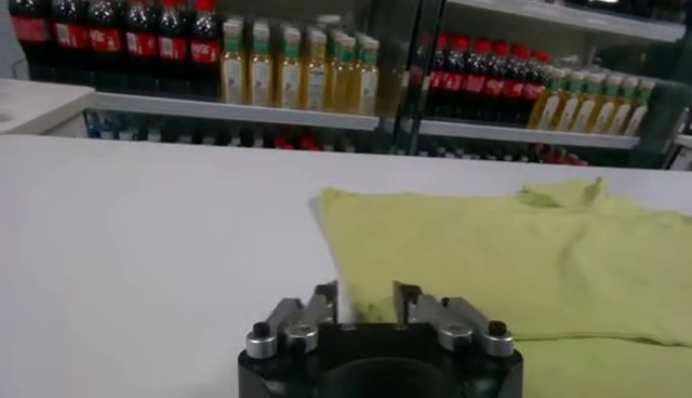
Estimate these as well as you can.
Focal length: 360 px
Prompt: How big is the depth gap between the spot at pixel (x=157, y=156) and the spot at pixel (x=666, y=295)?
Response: about 10.0 cm

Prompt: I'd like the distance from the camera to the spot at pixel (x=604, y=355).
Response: about 23.8 cm

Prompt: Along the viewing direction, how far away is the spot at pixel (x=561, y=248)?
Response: about 36.0 cm

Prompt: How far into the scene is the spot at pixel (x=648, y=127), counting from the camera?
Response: about 124.0 cm

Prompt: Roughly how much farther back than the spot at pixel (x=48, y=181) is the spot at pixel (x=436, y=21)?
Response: about 50.8 cm

